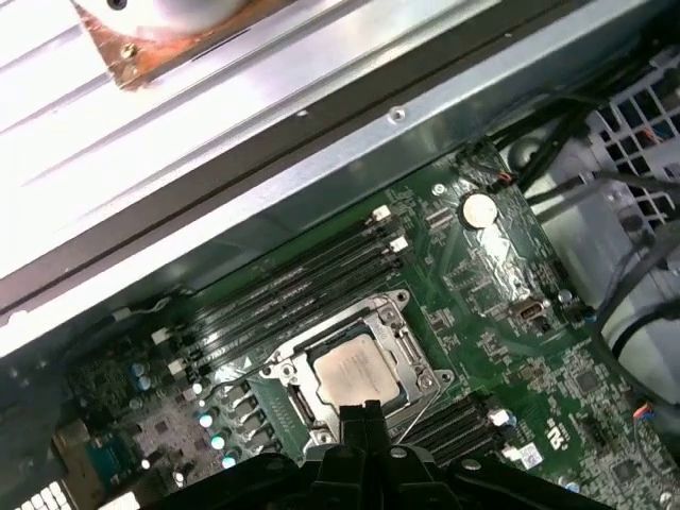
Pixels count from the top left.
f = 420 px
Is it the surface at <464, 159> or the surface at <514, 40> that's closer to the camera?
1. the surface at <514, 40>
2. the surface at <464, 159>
1
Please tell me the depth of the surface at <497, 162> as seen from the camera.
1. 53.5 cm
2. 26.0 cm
2
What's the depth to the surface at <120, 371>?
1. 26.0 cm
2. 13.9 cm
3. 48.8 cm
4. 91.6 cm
1
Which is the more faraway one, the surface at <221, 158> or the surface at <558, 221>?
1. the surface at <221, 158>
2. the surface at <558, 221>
2
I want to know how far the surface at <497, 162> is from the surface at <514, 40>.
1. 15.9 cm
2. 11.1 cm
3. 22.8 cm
1
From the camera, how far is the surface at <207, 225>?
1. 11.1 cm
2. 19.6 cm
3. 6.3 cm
1
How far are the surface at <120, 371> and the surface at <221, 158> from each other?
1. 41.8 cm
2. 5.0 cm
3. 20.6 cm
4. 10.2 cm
3
